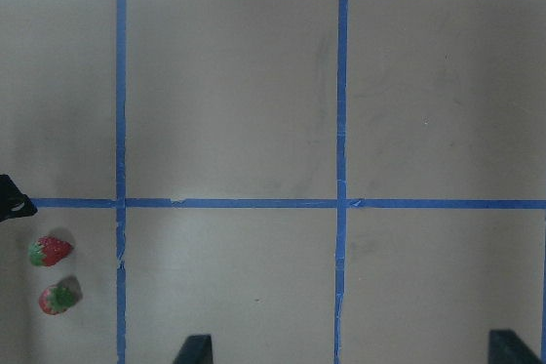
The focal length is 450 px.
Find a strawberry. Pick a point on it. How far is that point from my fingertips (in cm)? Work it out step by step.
Where the fingertips would meet: at (347, 343), depth ≈ 16.0 cm
Strawberry: at (49, 251), depth ≈ 47.7 cm
Ahead = object depth - fingertip depth = 47.7 - 16.0 = 31.7 cm
Right of the fingertips ≈ -29.1 cm
Down from the fingertips ≈ 1.8 cm
Total distance = √(ahead² + right² + down²) = √(31.7² + (-29.1)² + 1.8²) = 43.1 cm
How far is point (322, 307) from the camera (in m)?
0.51
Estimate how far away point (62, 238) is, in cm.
49.8
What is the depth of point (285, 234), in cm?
50.3
